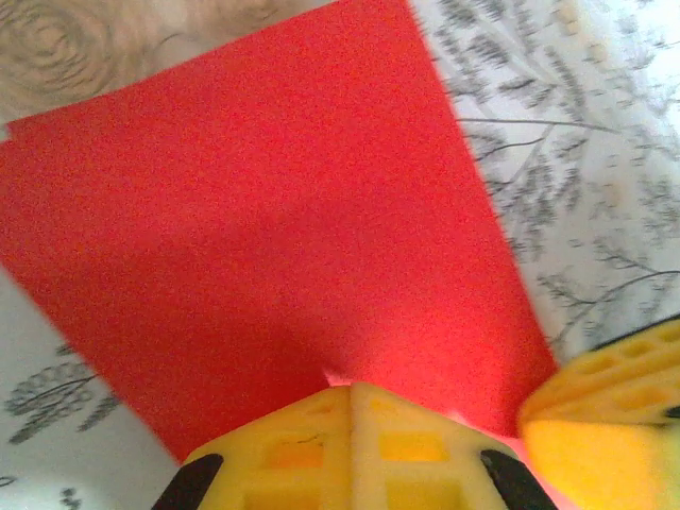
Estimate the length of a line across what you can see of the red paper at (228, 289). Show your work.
Actual size ~ 11.2 cm
Edges: (76, 347), (485, 194)
Size in pixels = sqrt((485 - 76)**2 + (347 - 194)**2) = 437 px
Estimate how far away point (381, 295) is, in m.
0.108
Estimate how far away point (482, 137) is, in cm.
12.8
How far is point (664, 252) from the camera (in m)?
0.166
